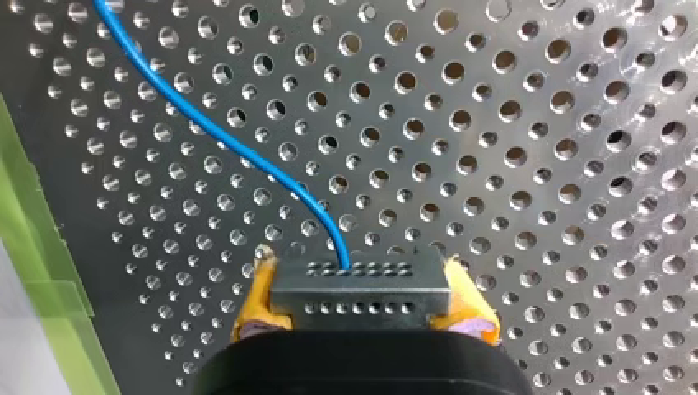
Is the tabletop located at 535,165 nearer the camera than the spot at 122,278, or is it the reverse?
the tabletop located at 535,165

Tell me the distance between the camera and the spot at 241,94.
22.6cm from the camera.

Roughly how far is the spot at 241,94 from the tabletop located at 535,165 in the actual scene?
Just about 13.4cm.

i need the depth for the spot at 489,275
That's 23.9cm.

